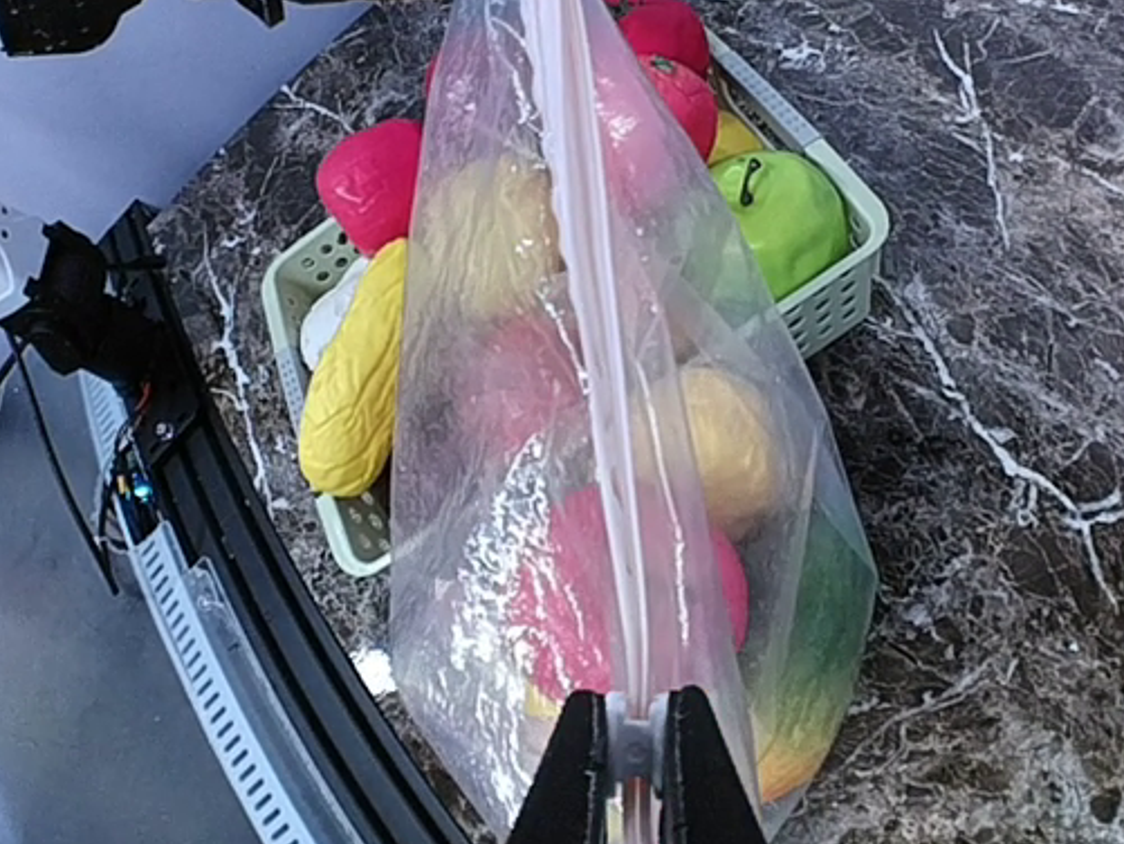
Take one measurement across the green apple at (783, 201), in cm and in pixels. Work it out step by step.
Physical size ~ 6.0 cm
Opposite edges: (759, 153), (820, 273)
Size in pixels = sqrt((820 - 759)**2 + (273 - 153)**2) = 135 px
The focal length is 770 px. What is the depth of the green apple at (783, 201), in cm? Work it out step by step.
Distance = focal length * physical size / size in pixels = 770 * 6.0 / 135 = 34.2 cm
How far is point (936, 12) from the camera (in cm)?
46.2
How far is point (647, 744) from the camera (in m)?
0.088
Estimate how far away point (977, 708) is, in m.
0.294
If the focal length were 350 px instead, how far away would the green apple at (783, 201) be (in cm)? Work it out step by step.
Distance = focal length * physical size / size in pixels = 350 * 6.0 / 135 = 15.6 cm
